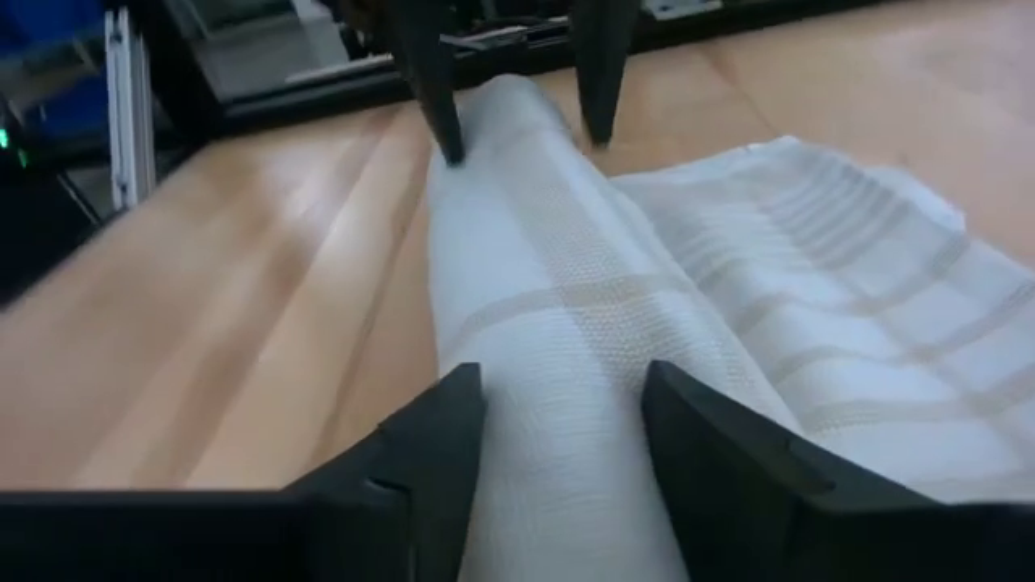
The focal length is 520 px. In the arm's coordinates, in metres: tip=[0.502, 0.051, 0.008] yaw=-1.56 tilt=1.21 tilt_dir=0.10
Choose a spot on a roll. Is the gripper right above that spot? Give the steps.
Roll: at (558, 422)
Where the gripper would land: (570, 382)
Error right in the picture ≈ -0.002 m
Error up in the picture ≈ -0.015 m
Picture right, in the arm's axes = (cos(yaw), sin(yaw)) = (cos(-1.56), sin(-1.56)) = (0.011, -1.000)
Picture up, in the arm's axes = (-sin(yaw), cos(yaw)) = (1.000, 0.011)
Move = error right × picture right + error up × picture up = -0.002 × (0.011, -1.000) + (-0.015) × (1.000, 0.011) = (-0.015, 0.002) m
New position = tip + move = (0.502, 0.051) + (-0.015, 0.002) = (0.487, 0.053) m
Length of the move = √((-0.015)² + 0.002²) = 0.015 m
Lined up (within 0.02 m)? 0.015 < 0.02, so yes
